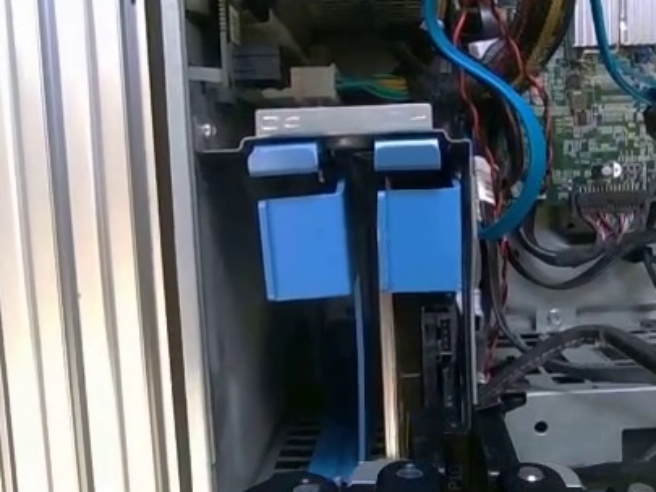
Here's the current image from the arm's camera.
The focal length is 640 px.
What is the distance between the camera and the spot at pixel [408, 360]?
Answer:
Roughly 17.1 centimetres.
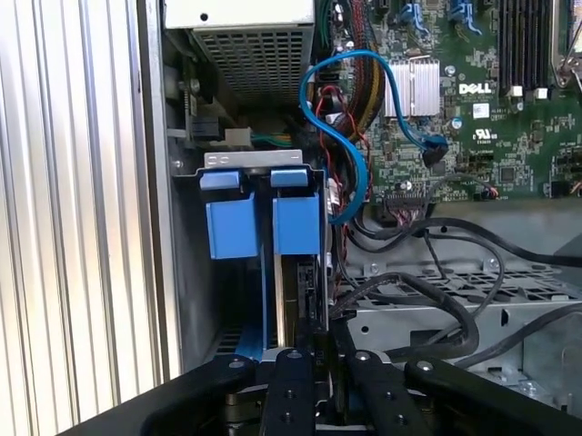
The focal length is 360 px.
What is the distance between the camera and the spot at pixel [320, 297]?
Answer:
Roughly 17.5 centimetres.
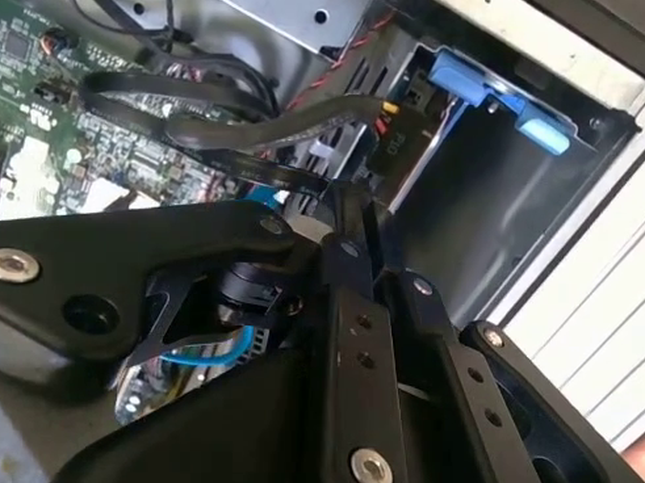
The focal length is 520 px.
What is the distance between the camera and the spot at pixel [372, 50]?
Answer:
Roughly 20.1 centimetres.
